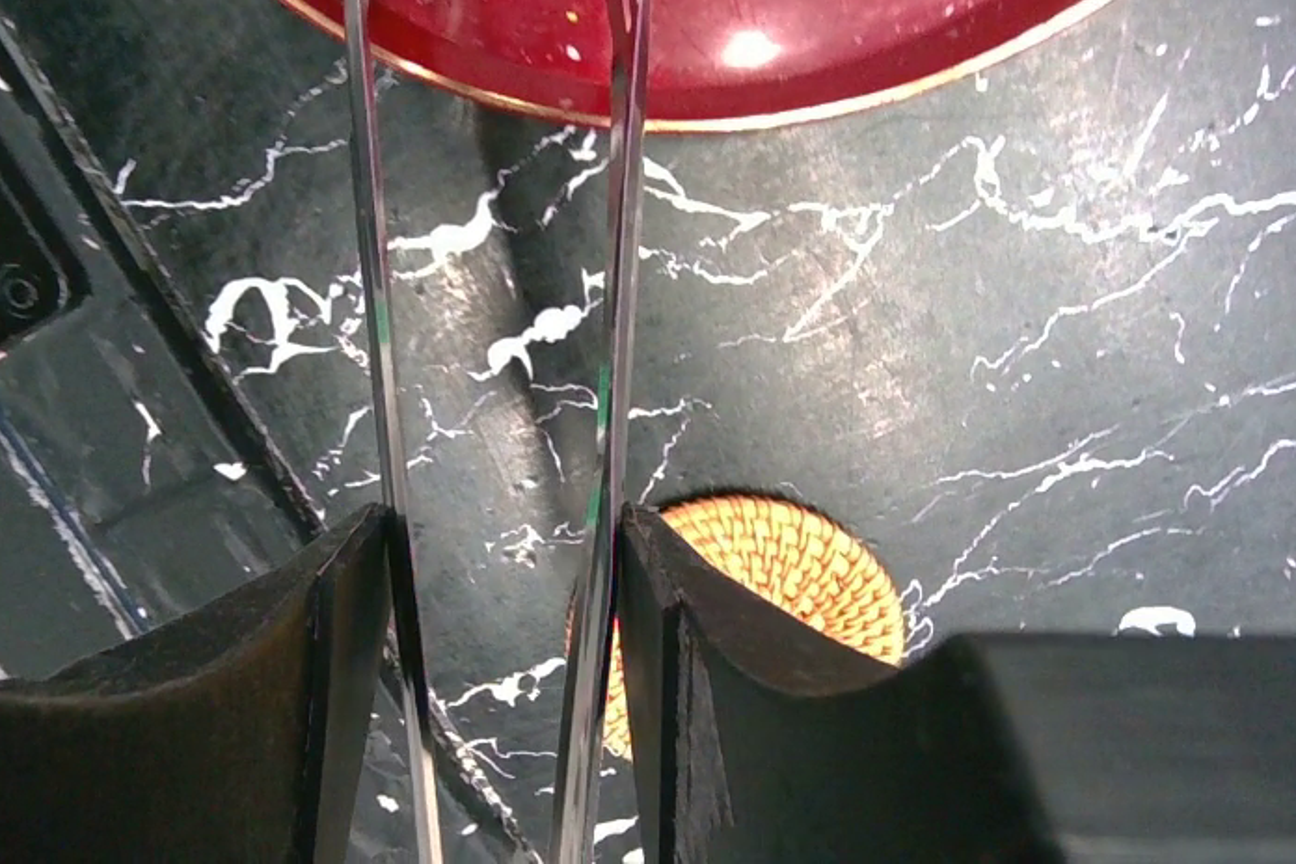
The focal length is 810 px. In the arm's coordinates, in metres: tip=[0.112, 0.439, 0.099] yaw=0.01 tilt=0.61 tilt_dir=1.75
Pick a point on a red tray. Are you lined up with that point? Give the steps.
Red tray: at (786, 45)
Going straight down, the gripper lands at: (543, 413)
Gap right in the image ≈ 0.058 m
Gap up in the image ≈ 0.092 m
Image right, in the arm's axes = (cos(yaw), sin(yaw)) = (cos(0.01), sin(0.01)) = (1.000, 0.010)
Image up, in the arm's axes = (-sin(yaw), cos(yaw)) = (-0.010, 1.000)
Move = gap right × image right + gap up × image up = 0.058 × (1.000, 0.010) + 0.092 × (-0.010, 1.000) = (0.057, 0.093) m
Goal = tip + move = (0.112, 0.439) + (0.057, 0.093) = (0.169, 0.532) m
Length of the move = √(0.057² + 0.093²) = 0.109 m
Lined up (within 0.02 m)? 0.109 ≥ 0.02, so no
